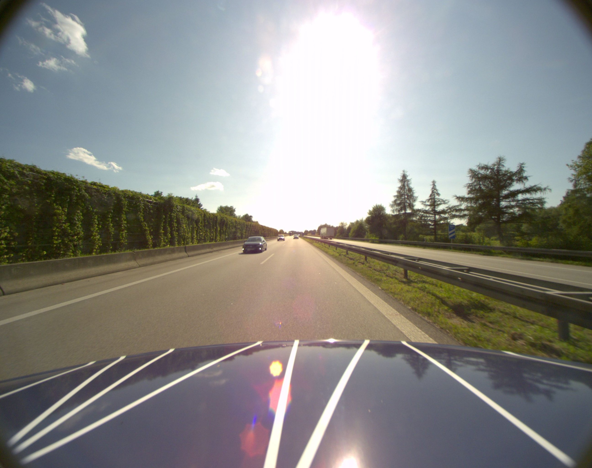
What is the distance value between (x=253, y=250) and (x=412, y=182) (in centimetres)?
3154

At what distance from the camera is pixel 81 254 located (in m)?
10.1

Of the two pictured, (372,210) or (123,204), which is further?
(372,210)

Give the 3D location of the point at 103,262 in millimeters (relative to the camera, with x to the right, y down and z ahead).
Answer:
(-8471, 1137, 9095)

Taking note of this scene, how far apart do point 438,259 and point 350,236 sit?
179 ft

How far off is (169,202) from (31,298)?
36.2 feet

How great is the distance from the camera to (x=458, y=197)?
20134mm

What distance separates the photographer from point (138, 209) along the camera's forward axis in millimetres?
13392

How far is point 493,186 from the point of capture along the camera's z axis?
19.7 meters

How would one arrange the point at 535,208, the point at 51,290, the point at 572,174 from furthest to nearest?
the point at 572,174 > the point at 535,208 > the point at 51,290

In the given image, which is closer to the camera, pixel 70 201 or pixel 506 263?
pixel 70 201

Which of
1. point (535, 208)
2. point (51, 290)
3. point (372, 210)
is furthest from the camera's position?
point (372, 210)

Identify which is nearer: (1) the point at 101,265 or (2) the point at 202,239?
(1) the point at 101,265

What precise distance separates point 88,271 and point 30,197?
3423mm

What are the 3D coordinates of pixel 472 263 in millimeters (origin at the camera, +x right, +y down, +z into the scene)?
(9722, 1513, 11535)

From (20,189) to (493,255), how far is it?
26.9 meters

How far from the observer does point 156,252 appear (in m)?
12.6

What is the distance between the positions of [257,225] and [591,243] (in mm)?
48436

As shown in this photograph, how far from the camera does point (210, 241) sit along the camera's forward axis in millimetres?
23901

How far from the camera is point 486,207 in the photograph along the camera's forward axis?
17701 millimetres

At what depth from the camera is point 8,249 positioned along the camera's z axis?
24.1 feet

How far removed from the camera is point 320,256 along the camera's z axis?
48.6 feet

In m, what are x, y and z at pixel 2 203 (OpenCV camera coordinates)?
(-10.06, -1.12, 7.11)
